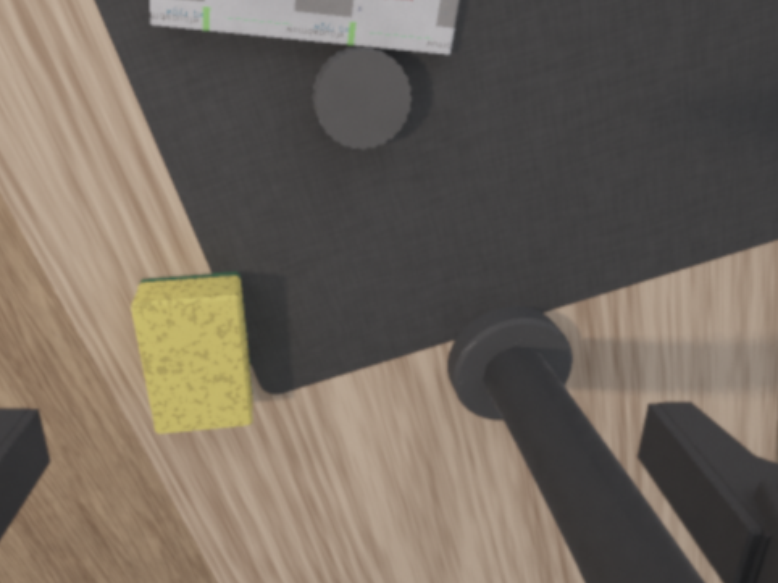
Aiming the tool tip at the cap located at (362, 97) without moving forward requires 1.4 cm right and 1.6 cm up.
Ignoring sideways offset, the sponge located at (194, 351) is ahead of the fingertips along the tool axis by 27.5 cm.
The spot at pixel (223, 52) is located 31.4 cm from the end effector's fingertips.
To line the gripper up with the sponge located at (194, 351), it needs to move 9.1 cm left.
Measured left/right from the fingertips, the spot at pixel (220, 183) sits 7.3 cm left.
In the pointing direction, the distance still to close between the jaws and the cap located at (362, 97) is 29.5 cm.
Along where the gripper points, the separation between its tips and the spot at pixel (220, 183) is 30.8 cm.
